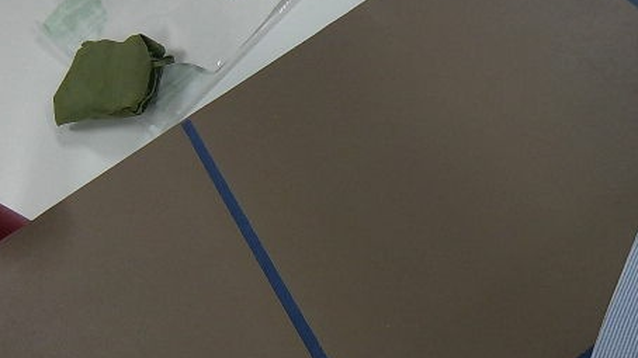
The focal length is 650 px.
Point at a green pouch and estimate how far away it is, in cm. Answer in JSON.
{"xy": [111, 80], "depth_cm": 76.6}
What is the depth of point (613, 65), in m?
0.56
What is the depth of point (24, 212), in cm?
74.9
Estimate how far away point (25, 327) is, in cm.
56.6
